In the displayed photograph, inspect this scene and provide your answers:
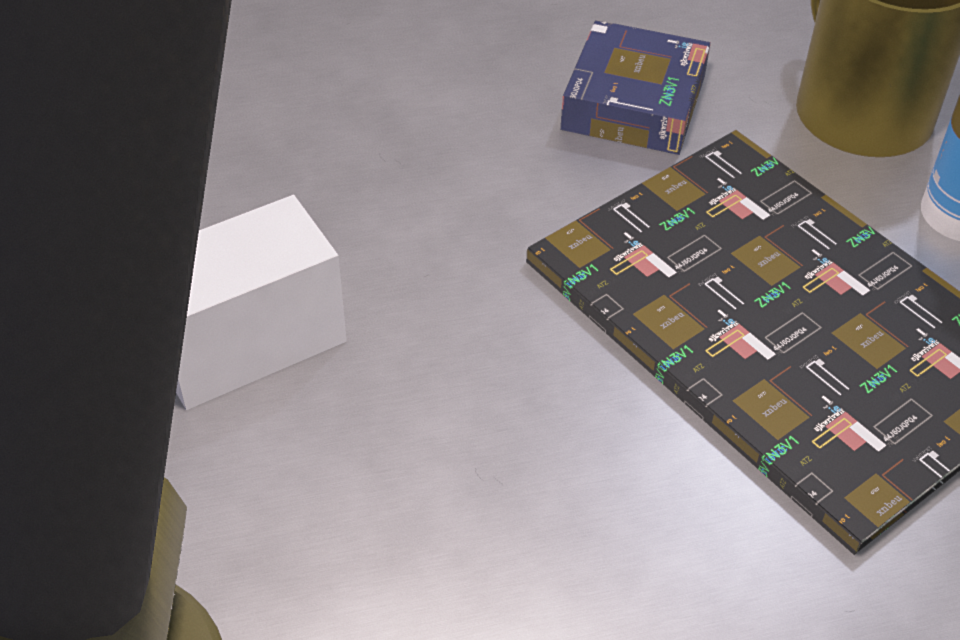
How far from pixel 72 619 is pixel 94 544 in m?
0.044

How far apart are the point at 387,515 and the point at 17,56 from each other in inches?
16.07

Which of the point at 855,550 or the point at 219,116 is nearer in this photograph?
the point at 855,550

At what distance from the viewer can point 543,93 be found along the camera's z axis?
33.85 inches

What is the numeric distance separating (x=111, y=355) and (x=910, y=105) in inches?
23.06

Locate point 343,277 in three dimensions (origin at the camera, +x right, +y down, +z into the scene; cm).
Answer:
(-7.7, -2.4, 74.9)

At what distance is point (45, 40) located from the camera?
0.264 metres

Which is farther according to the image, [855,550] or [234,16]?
[234,16]

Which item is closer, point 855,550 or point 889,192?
point 855,550

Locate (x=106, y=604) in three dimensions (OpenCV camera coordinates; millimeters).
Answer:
(-125, 95, 446)

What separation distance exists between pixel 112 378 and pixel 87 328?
2.5cm

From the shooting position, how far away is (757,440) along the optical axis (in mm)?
663

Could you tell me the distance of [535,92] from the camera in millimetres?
860

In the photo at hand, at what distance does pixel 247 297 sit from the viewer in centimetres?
65.3

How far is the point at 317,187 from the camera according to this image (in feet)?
2.619

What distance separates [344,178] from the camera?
804 mm

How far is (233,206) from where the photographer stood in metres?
0.786
